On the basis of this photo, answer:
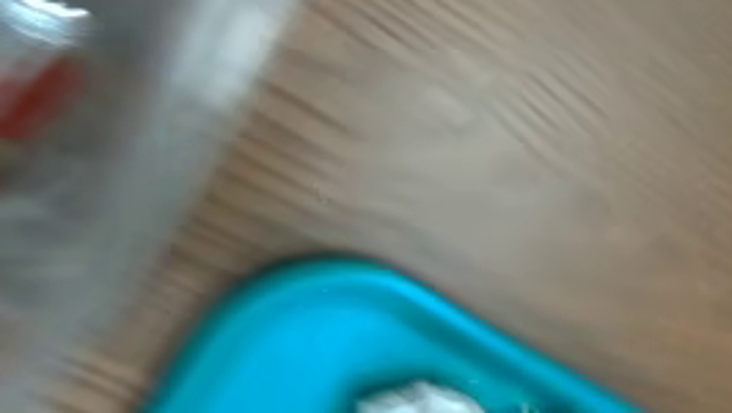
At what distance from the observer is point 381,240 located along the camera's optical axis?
29.6 centimetres

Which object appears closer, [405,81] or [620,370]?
[405,81]

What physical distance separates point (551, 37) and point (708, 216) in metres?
0.088

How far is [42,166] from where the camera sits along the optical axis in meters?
0.276

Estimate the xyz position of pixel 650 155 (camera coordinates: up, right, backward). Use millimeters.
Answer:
(18, 99, -303)

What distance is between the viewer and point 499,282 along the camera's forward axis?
0.304 metres

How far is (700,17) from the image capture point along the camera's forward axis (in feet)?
0.977

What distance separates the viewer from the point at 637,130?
0.301m

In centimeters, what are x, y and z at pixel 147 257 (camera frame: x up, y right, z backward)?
(-1.6, -6.5, -28.7)

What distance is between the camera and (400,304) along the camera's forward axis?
288 mm

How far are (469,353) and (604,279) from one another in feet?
0.184

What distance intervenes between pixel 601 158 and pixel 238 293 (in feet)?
0.421

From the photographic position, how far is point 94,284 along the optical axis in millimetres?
286

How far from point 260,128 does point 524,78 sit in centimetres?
8.5

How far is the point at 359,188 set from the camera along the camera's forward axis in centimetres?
29.2

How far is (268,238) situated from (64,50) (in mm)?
77

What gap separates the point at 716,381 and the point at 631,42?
132 millimetres

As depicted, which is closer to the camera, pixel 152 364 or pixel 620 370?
pixel 152 364

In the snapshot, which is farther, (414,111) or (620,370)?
(620,370)

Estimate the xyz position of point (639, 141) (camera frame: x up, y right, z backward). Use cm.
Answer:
(2.3, 9.5, -30.2)

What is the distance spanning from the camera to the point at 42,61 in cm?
27.2
